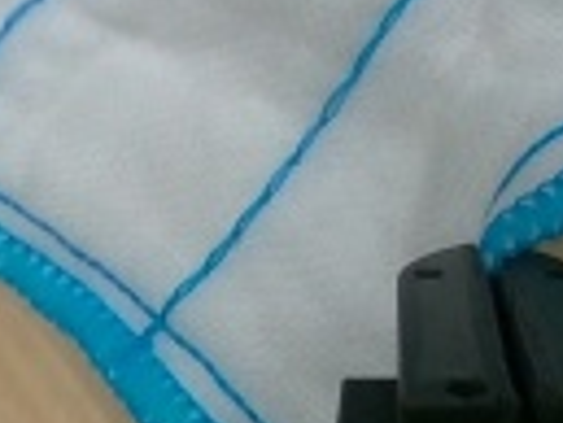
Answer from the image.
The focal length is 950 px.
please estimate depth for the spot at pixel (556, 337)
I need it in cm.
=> Around 8.2cm.
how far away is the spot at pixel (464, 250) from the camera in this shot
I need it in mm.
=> Around 102mm.
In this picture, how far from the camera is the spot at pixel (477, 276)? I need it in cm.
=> Around 9.6cm.
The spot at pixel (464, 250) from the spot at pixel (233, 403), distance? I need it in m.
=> Around 0.031m.
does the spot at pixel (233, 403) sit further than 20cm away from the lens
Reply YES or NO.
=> NO.
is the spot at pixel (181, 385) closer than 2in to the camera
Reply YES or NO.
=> NO.
